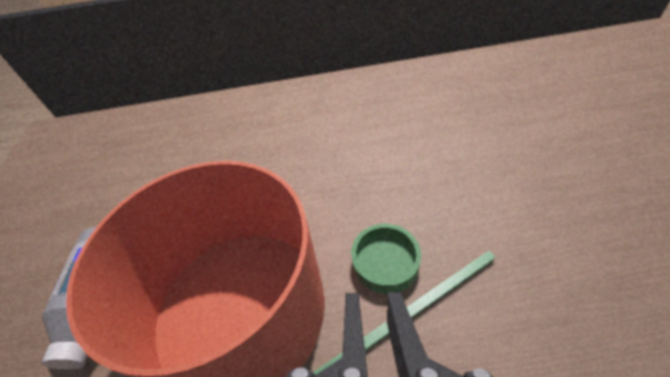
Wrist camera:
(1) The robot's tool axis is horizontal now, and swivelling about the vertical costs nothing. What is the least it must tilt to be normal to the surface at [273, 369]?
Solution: about 1 deg
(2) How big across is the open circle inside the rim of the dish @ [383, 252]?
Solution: about 59 millimetres
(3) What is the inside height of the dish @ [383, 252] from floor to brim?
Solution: about 15 millimetres
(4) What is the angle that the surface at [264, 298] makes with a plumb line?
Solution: about 90 deg
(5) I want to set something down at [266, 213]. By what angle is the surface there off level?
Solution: about 89 deg
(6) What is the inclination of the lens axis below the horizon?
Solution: about 49 deg
